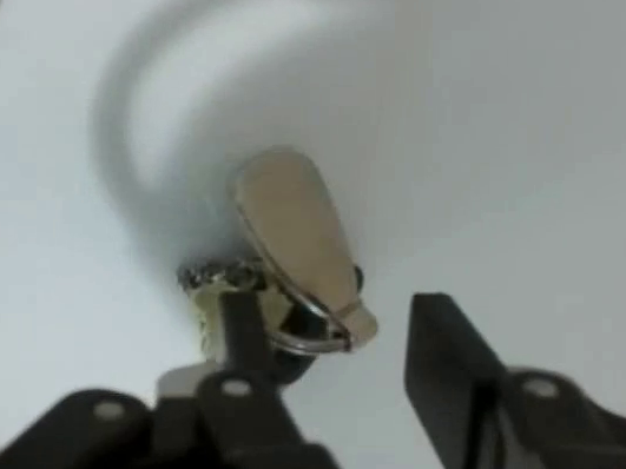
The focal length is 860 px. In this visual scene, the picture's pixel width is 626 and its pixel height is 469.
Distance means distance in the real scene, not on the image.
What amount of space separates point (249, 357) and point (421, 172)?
95mm

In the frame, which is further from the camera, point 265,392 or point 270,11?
point 270,11

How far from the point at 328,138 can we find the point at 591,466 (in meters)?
0.115

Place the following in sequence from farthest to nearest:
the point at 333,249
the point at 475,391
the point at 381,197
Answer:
1. the point at 381,197
2. the point at 333,249
3. the point at 475,391

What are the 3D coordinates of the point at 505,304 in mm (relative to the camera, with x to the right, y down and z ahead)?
(51, 19, 246)

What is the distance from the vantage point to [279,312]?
0.192m

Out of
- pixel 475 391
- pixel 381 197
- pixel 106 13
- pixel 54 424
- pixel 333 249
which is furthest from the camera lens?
pixel 381 197

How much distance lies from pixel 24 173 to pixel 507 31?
12.0cm

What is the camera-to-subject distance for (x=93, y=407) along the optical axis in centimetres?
11.5

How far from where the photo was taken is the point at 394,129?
0.213 m

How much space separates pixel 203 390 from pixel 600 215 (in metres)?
0.157

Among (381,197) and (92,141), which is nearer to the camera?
(92,141)

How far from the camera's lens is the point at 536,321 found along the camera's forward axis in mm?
252

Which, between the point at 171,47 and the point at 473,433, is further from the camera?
the point at 171,47

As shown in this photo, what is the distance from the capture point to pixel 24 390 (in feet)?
0.600

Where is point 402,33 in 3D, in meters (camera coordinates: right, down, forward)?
(0.020, -0.046, 0.205)

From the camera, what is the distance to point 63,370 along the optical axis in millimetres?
187

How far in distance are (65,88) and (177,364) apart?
72 mm

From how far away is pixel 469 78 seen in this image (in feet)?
0.713

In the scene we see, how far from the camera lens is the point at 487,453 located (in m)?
0.139

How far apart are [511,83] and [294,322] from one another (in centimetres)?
8.2

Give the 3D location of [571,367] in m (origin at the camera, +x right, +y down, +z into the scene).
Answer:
(0.073, 0.039, 0.263)

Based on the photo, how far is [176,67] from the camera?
0.182m
